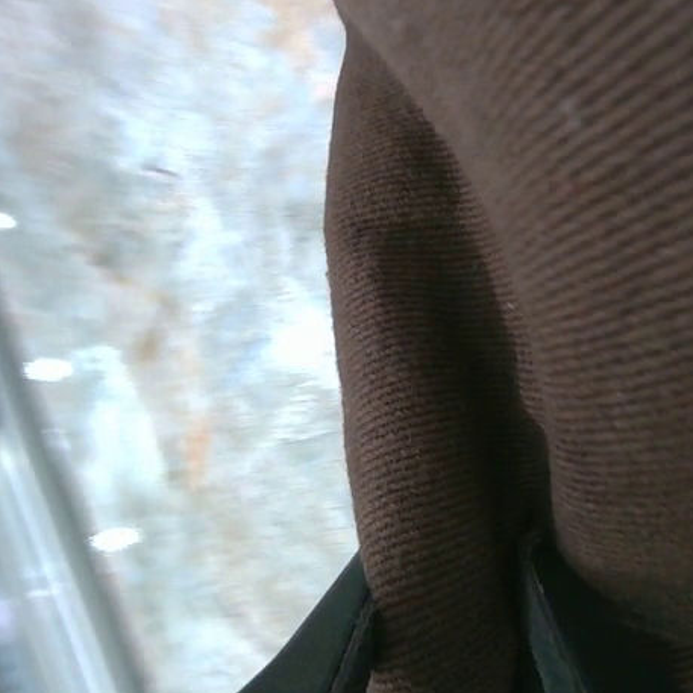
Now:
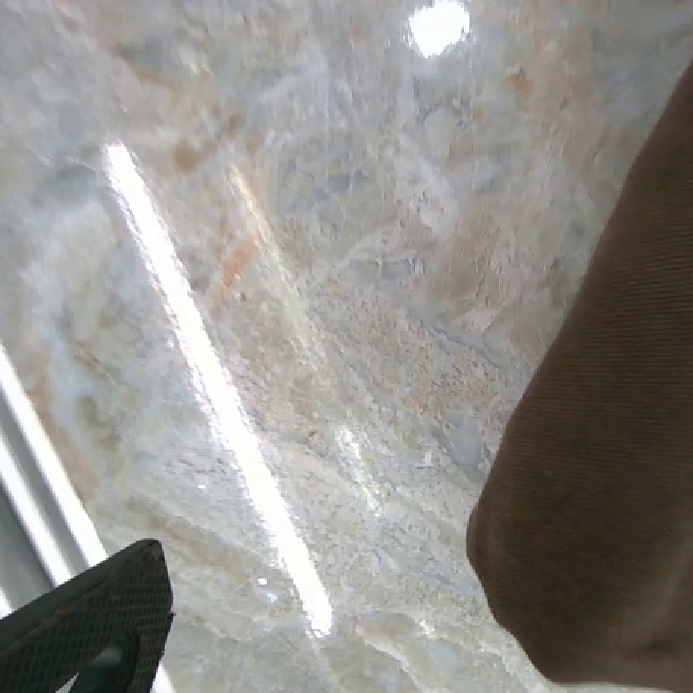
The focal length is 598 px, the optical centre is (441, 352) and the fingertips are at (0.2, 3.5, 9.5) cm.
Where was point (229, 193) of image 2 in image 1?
[180, 378]
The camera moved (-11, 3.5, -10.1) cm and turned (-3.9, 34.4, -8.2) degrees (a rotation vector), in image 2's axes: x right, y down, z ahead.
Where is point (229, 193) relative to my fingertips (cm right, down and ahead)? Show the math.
Same point in image 1: (180, 378)
Lens distortion: small
With the camera's turn undone = (180, 378) rotated by (3.9, -34.4, 8.2) degrees = (-514, 236)
Disparity in x = -514 - 229 = -743 px
Pixels from centre = -514 - 441 = -955 px
Depth = (focal length * move right - pixels from centre * move ahead) / disparity = (598 * (-11) - (-955) * (-10.1)) / (-743) = (-6578 - 9645.5) / (-743) = -16223.5 / (-743) = 21.8 cm
Right of the camera = (x - centre x) * depth / focal length = (229 - 441) * 21.8 / 598 = -7.7 cm
Down from the camera = (y - centre y) * depth / focal length = (193 - 352) * 21.8 / 598 = -5.8 cm
From the fingertips = (right, down, depth) - fingertips = (-7.7, -5.8, 21.8) - (0.2, 3.5, 9.5) = (-7.9, -9.3, 12.3) cm
Between the fingers? no
